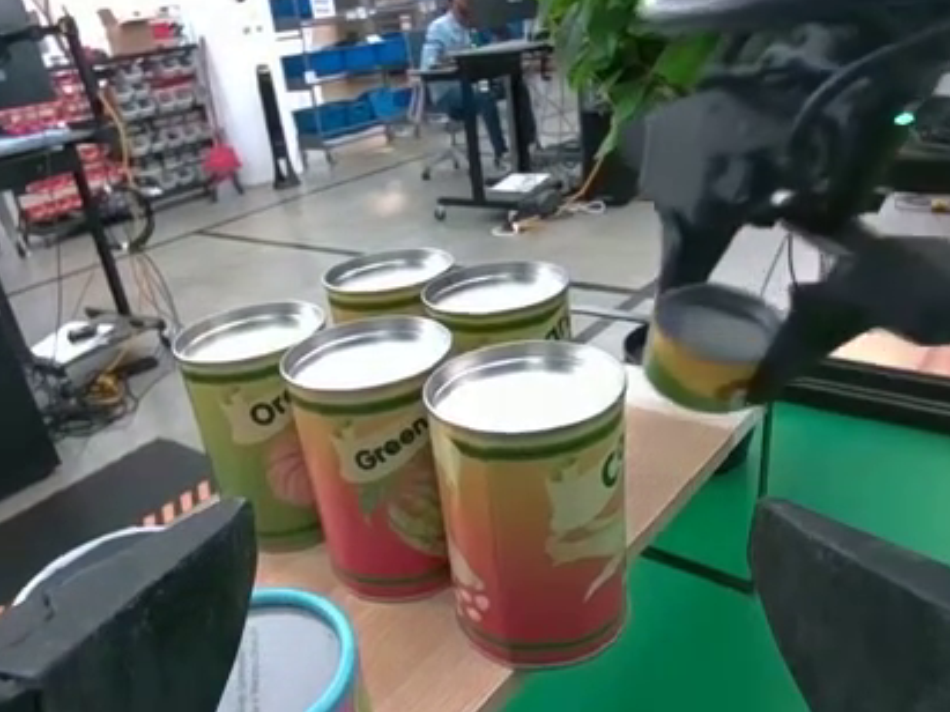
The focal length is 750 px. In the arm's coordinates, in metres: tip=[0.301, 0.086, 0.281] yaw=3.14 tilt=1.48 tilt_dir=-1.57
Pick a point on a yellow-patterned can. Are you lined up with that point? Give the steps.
Yellow-patterned can: at (373, 285)
Spot straight below the gripper: below the picture
Offset right in the picture ≈ -0.046 m
Offset up in the picture ≈ 0.267 m
Picture right, in the arm's axes = (cos(yaw), sin(yaw)) = (cos(3.14), sin(3.14)) = (-1.000, 0.002)
Picture up, in the arm's axes = (-sin(yaw), cos(yaw)) = (-0.002, -1.000)
Move = offset right × picture right + offset up × picture up = -0.046 × (-1.000, 0.002) + 0.267 × (-0.002, -1.000) = (0.045, -0.267) m
Goal = tip + move = (0.301, 0.086) + (0.045, -0.267) = (0.346, -0.181) m
Distance to move = √(0.045² + (-0.267)²) = 0.271 m
Lined up (within 0.02 m)? 0.271 ≥ 0.02, so no
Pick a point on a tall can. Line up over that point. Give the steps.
Tall can: at (502, 301)
Spot straight below the gripper: below the picture
Offset right in the picture ≈ 0.014 m
Offset up in the picture ≈ 0.221 m
Picture right, in the arm's axes = (cos(yaw), sin(yaw)) = (cos(3.14), sin(3.14)) = (-1.000, 0.002)
Picture up, in the arm's axes = (-sin(yaw), cos(yaw)) = (-0.002, -1.000)
Move = offset right × picture right + offset up × picture up = 0.014 × (-1.000, 0.002) + 0.221 × (-0.002, -1.000) = (-0.014, -0.221) m
Goal = tip + move = (0.301, 0.086) + (-0.014, -0.221) = (0.287, -0.135) m
Distance to move = √((-0.014)² + (-0.221)²) = 0.221 m
Lined up to begin with (within 0.02 m)? 0.221 ≥ 0.02, so no
